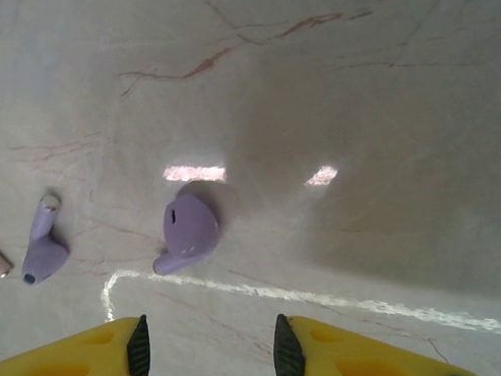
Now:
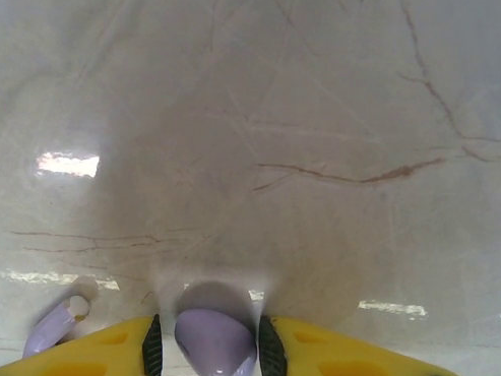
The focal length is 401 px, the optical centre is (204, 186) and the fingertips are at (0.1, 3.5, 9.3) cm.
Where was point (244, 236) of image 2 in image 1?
[129, 134]
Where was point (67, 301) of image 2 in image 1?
[44, 199]
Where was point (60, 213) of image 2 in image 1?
[27, 131]
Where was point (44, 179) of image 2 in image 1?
[13, 106]
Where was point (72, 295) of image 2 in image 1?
[50, 196]
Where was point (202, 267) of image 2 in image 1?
[115, 165]
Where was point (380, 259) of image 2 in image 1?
[225, 145]
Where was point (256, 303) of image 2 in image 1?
[157, 193]
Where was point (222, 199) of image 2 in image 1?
[106, 106]
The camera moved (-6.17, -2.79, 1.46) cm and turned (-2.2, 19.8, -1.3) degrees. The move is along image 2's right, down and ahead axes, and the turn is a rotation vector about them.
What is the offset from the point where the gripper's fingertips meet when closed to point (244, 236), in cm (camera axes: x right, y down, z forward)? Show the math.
Match in image 1: (129, 134)
Lens distortion: small
Corrected for the turn = (129, 134) rotated by (2.2, -19.8, 1.3) degrees = (-31, 106)
Parallax in x = -31 - 244 = -275 px
Pixels from centre = -31 - 204 = -235 px
Depth = (focal length × move right - pixels from centre × move ahead) / parallax = (401 × (-6.17) - (-235) × 1.46) / (-275) = (-2474.17 - (-343.1)) / (-275) = -2131.07 / (-275) = 7.7 cm
Right of the camera = (x - centre x) × depth / focal length = (244 - 204) × 7.7 / 401 = 0.8 cm
Down from the camera = (y - centre y) × depth / focal length = (236 - 186) × 7.7 / 401 = 1.0 cm
From the fingertips = (right, down, depth) - fingertips = (0.8, 1.0, 7.7) - (0.1, 3.5, 9.3) = (0.7, -2.5, -1.6) cm
If I closed now, would that point be between the fingertips? no
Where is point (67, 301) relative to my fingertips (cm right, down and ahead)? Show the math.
Match in image 1: (44, 199)
Lens distortion: small
Corrected for the turn = (44, 199) rotated by (2.2, -19.8, 1.3) degrees = (-151, 178)
Parallax in x = -151 - 67 = -218 px
Pixels from centre = -151 - 204 = -355 px
Depth = (focal length × move right - pixels from centre × move ahead) / parallax = (401 × (-6.17) - (-355) × 1.46) / (-218) = (-2474.17 - (-518.3)) / (-218) = -1955.87 / (-218) = 9.0 cm
Right of the camera = (x - centre x) × depth / focal length = (67 - 204) × 9.0 / 401 = -3.1 cm
Down from the camera = (y - centre y) × depth / focal length = (301 - 186) × 9.0 / 401 = 2.6 cm
From the fingertips = (right, down, depth) - fingertips = (-3.1, 2.6, 9.0) - (0.1, 3.5, 9.3) = (-3.2, -0.9, -0.3) cm
If I closed now, would that point be between the fingertips? maybe
